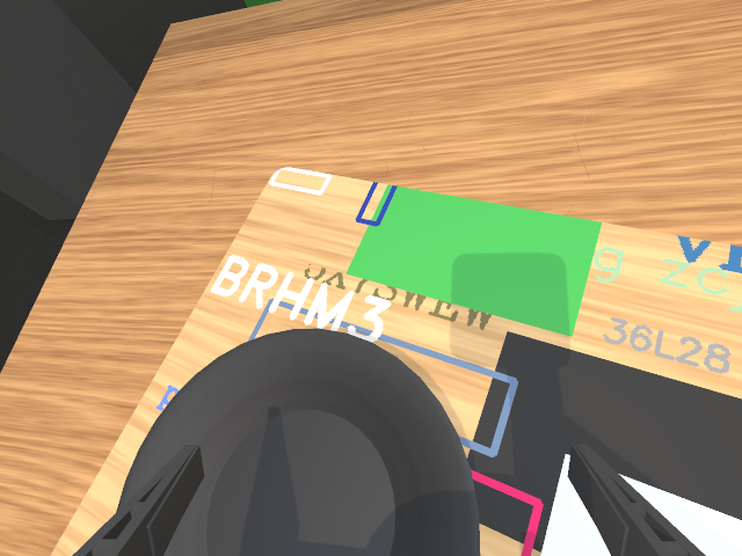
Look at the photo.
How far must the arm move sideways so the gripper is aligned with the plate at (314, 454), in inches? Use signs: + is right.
-1.1
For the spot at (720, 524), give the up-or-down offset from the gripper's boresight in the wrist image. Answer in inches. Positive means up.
-1.1
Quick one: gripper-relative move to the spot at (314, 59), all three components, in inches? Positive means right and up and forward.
(-1.9, 5.9, 9.1)
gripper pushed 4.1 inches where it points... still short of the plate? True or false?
False.
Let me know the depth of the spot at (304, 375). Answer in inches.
7.6
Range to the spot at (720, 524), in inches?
5.6
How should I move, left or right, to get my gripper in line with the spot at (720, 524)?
right
